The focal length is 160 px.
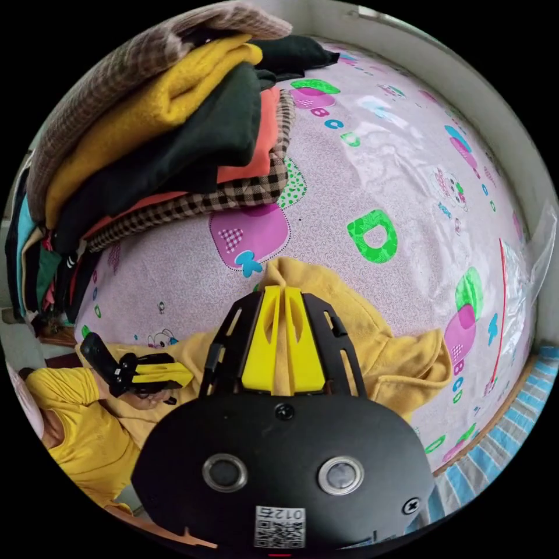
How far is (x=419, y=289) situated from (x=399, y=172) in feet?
0.791

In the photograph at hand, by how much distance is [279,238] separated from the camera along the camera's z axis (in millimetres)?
262

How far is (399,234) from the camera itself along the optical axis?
239 mm

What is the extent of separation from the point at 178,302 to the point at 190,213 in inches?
6.60

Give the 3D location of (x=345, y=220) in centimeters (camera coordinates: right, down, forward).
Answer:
(11.2, -10.8, 25.1)

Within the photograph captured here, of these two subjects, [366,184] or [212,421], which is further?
[366,184]

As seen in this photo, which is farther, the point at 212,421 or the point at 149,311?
the point at 149,311

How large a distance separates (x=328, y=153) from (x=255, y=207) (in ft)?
0.608

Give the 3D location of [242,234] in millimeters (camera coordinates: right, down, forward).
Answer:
(-64, -85, 269)

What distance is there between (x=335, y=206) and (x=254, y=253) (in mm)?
161

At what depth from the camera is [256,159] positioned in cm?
16.1

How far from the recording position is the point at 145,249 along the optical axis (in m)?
0.288

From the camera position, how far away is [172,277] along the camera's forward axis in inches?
11.14

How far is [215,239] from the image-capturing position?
27.4 centimetres

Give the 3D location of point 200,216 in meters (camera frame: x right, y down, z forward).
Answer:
(-0.152, -0.129, 0.274)

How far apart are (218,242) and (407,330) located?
379 mm

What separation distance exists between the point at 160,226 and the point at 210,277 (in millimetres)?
173

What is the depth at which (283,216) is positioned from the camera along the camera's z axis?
0.261 metres

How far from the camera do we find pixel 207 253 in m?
0.275

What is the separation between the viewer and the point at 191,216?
275 millimetres

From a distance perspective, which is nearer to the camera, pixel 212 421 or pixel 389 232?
pixel 212 421
